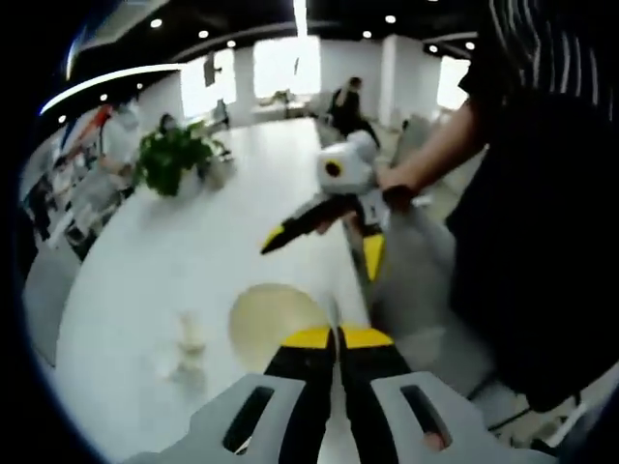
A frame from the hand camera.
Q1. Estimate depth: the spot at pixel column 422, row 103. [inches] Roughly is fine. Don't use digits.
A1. One hundred forty-four inches.

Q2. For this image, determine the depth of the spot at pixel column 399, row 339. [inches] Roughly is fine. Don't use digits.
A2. Eleven inches.

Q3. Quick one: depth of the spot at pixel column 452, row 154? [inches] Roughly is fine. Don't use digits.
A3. Eleven inches.

